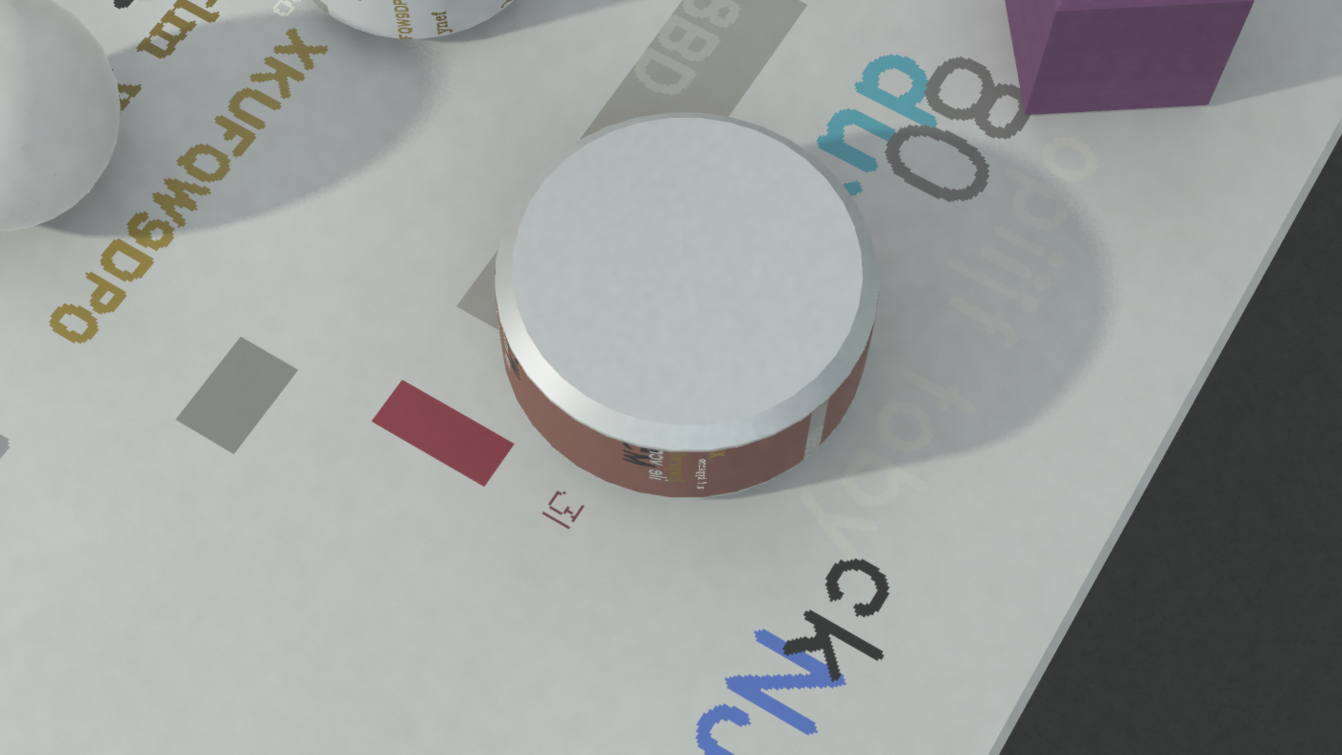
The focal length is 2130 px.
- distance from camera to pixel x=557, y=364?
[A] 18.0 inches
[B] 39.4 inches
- [A]
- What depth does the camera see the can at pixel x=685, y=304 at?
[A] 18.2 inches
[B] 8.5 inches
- [A]
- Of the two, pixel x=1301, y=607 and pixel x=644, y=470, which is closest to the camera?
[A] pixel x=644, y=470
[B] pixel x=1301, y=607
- [A]
